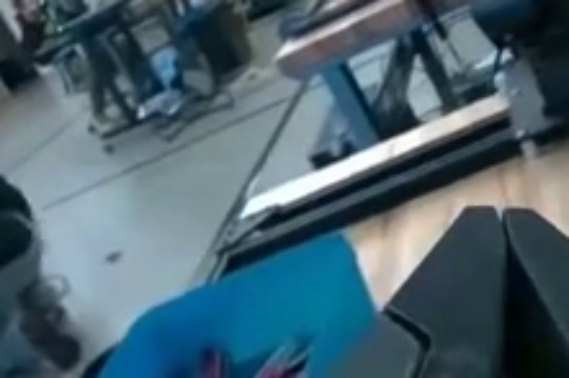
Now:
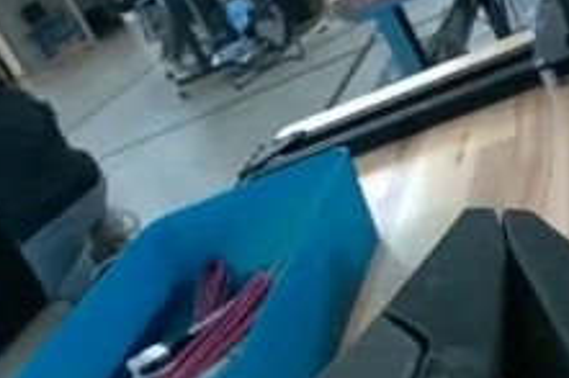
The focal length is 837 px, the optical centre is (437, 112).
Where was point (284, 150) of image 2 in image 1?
[261, 226]
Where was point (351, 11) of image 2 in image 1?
[296, 68]
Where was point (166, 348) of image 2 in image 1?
out of view
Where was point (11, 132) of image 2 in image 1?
out of view
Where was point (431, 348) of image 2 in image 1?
on the gripper
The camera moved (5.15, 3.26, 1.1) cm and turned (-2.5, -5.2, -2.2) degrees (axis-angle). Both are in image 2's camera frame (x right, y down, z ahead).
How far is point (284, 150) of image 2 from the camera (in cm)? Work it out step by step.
Same point in image 1: (261, 226)
Lens distortion: small
Without the rotation = (261, 226) rotated by (2.5, 5.2, 2.2) degrees = (336, 182)
Disparity in x = 336 - 284 = 52 px
Pixels from centre = 336 - 437 = -101 px
Depth = (focal length × move right - pixels from centre × move ahead) / disparity = (837 × 5.15 - (-101) × 1.1) / 52 = (4310.55 - (-111.1)) / 52 = 4421.65 / 52 = 85.0 cm
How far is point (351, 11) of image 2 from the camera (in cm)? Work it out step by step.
Same point in image 1: (296, 68)
Lens distortion: small
Without the rotation = (296, 68) rotated by (2.5, 5.2, 2.2) degrees = (375, 28)
Disparity in x = 375 - 351 = 24 px
Pixels from centre = 375 - 437 = -62 px
Depth = (focal length × move right - pixels from centre × move ahead) / disparity = (837 × 5.15 - (-62) × 1.1) / 24 = (4310.55 - (-68.2)) / 24 = 4378.75 / 24 = 182.4 cm
